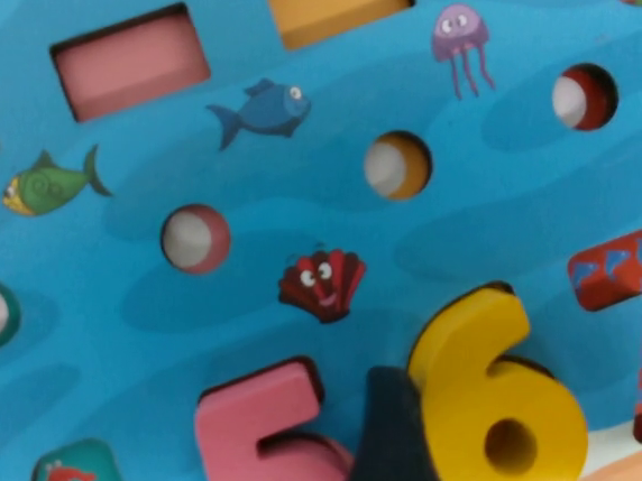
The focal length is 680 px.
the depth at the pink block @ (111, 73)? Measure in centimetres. I'd say 11.5 cm.
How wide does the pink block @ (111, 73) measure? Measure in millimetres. It measures about 12 mm.
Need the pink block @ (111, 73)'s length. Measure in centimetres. Roughly 2.4 cm at its longest.
